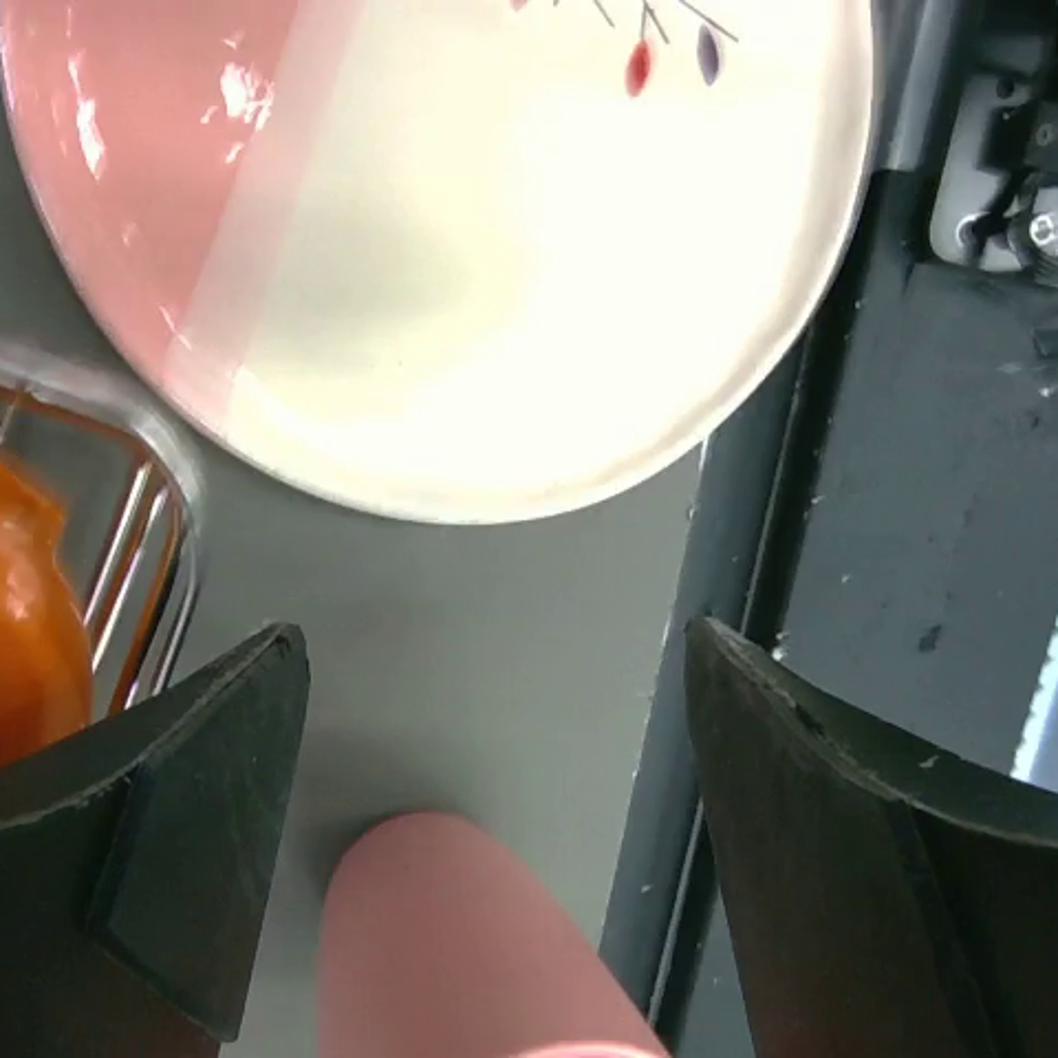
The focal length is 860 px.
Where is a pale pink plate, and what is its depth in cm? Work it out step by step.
Pixel: (457, 258)
Edge pixels: (65, 261), (836, 261)
Size in pixels = 836 − 65 = 771 px
Real size ≈ 19.4 cm
Depth = focal length × real size / size in pixels = 860 × 19.4 / 771 = 21.6 cm
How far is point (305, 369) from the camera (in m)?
0.21
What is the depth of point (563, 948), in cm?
19.2
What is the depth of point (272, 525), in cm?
22.2
